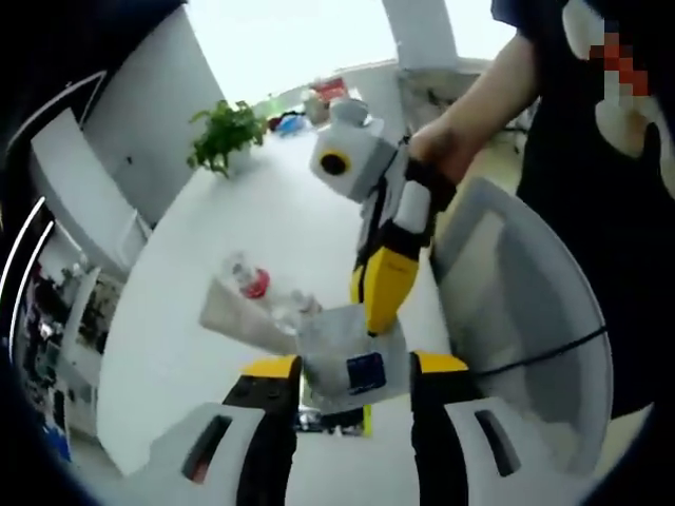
1. distance camera point (532, 290)
19.4 cm.
2. distance camera point (153, 273)
61.8 cm.
3. Compare point (484, 312) with point (352, 209): which one is closer to the camera?
Point (484, 312).
4. Let me know the depth of point (165, 187).
231.0 cm.
5. What's the range from the camera to point (330, 224)?
49.3 cm.
6. what depth is point (317, 84) at
107.5 cm.
